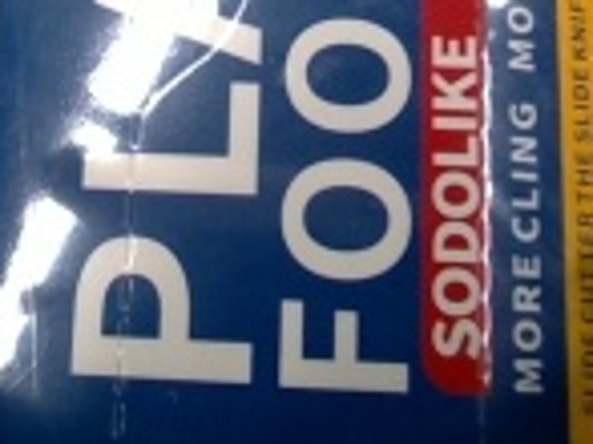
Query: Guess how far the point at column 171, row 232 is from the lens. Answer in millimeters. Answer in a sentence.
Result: The depth at the point at column 171, row 232 is 72 mm.
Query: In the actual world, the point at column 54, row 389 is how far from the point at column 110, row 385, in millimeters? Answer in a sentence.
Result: The distance separating the point at column 54, row 389 and the point at column 110, row 385 is roughly 5 mm.
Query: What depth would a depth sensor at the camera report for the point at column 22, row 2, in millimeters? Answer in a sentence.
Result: The point at column 22, row 2 appears at a camera distance of 74 mm.
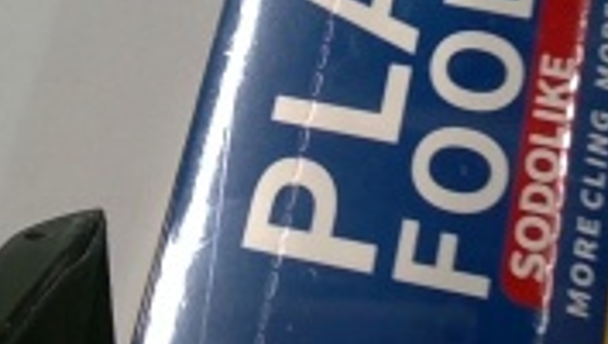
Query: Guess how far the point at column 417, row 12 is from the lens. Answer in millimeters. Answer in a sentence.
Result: The depth at the point at column 417, row 12 is 85 mm.
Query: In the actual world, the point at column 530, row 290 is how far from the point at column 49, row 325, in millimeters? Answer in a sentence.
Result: The distance separating the point at column 530, row 290 and the point at column 49, row 325 is roughly 51 mm.
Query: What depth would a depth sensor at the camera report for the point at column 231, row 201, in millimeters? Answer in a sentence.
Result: The point at column 231, row 201 appears at a camera distance of 71 mm.
